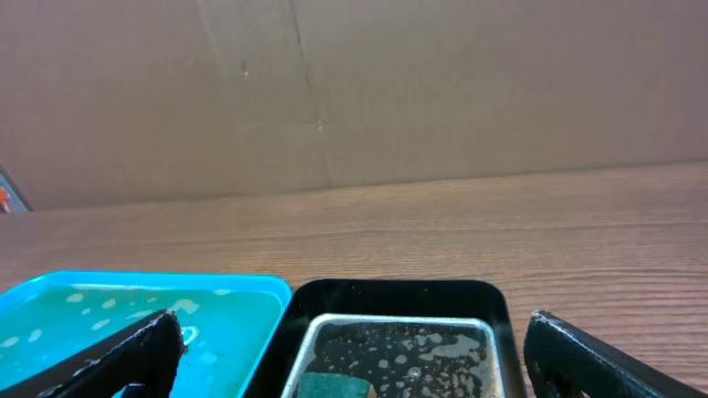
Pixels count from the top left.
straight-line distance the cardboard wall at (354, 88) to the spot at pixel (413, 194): 19.2 centimetres
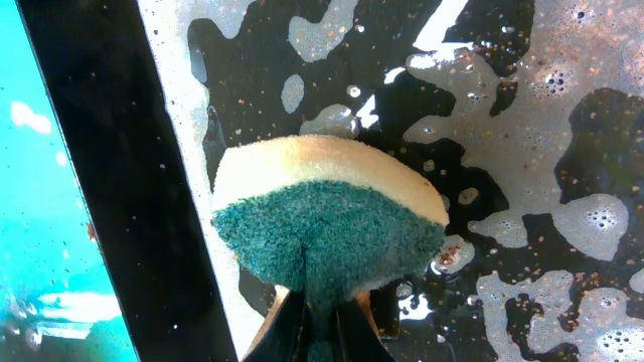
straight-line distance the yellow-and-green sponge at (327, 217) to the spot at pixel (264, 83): 6.0 centimetres
